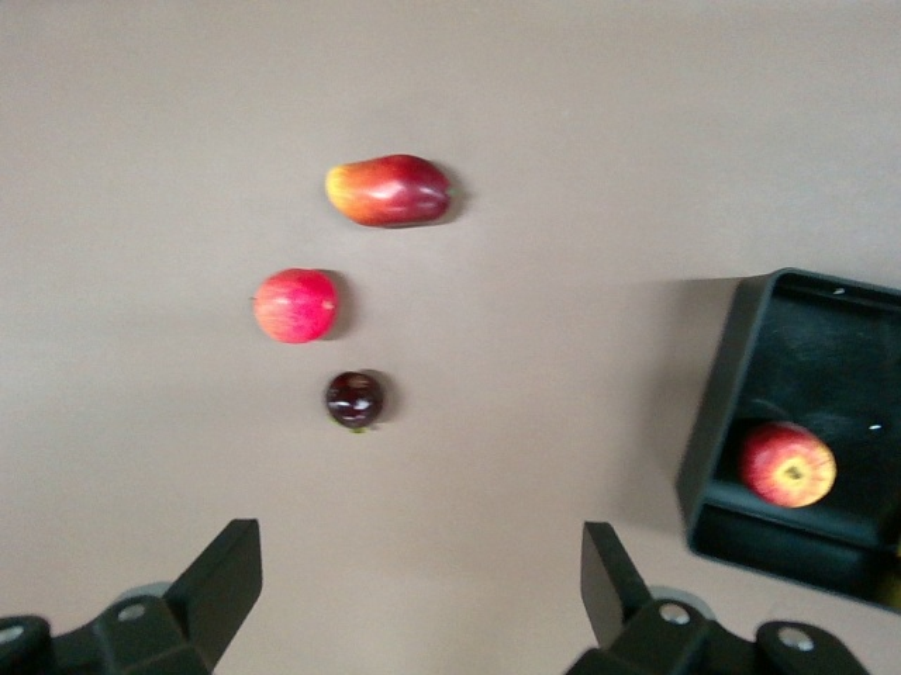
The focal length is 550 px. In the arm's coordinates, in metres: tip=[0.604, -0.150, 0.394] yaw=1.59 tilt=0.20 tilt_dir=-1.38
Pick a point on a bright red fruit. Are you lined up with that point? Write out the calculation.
Bright red fruit: at (296, 303)
Going straight down, the gripper lands at: (523, 357)
Gap right in the picture ≈ -0.209 m
Gap up in the picture ≈ 0.060 m
Picture right, in the arm's axes = (cos(yaw), sin(yaw)) = (cos(1.59), sin(1.59)) = (-0.019, 1.000)
Picture up, in the arm's axes = (-sin(yaw), cos(yaw)) = (-1.000, -0.019)
Move = gap right * picture right + gap up * picture up = -0.209 * (-0.019, 1.000) + 0.060 * (-1.000, -0.019) = (-0.056, -0.210) m
New position = tip + move = (0.604, -0.150) + (-0.056, -0.210) = (0.548, -0.360) m
Length of the move = sqrt((-0.056)^2 + (-0.210)^2) = 0.217 m
Lined up (within 0.02 m)? 0.217 >= 0.02, so no
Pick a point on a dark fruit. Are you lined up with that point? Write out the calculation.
Dark fruit: at (355, 394)
Going straight down, the gripper lands at: (523, 357)
Gap right in the picture ≈ -0.162 m
Gap up in the picture ≈ -0.032 m
Picture right, in the arm's axes = (cos(yaw), sin(yaw)) = (cos(1.59), sin(1.59)) = (-0.019, 1.000)
Picture up, in the arm's axes = (-sin(yaw), cos(yaw)) = (-1.000, -0.019)
Move = gap right * picture right + gap up * picture up = -0.162 * (-0.019, 1.000) + (-0.032) * (-1.000, -0.019) = (0.035, -0.161) m
New position = tip + move = (0.604, -0.150) + (0.035, -0.161) = (0.639, -0.311) m
Length of the move = sqrt(0.035^2 + (-0.161)^2) = 0.165 m
Lined up (within 0.02 m)? 0.165 >= 0.02, so no
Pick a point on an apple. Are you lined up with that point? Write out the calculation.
Apple: at (786, 463)
Going straight down, the gripper lands at: (523, 357)
Gap right in the picture ≈ 0.226 m
Gap up in the picture ≈ -0.077 m
Picture right, in the arm's axes = (cos(yaw), sin(yaw)) = (cos(1.59), sin(1.59)) = (-0.019, 1.000)
Picture up, in the arm's axes = (-sin(yaw), cos(yaw)) = (-1.000, -0.019)
Move = gap right * picture right + gap up * picture up = 0.226 * (-0.019, 1.000) + (-0.077) * (-1.000, -0.019) = (0.073, 0.227) m
New position = tip + move = (0.604, -0.150) + (0.073, 0.227) = (0.677, 0.077) m
Length of the move = sqrt(0.073^2 + 0.227^2) = 0.238 m
Lined up (within 0.02 m)? 0.238 >= 0.02, so no
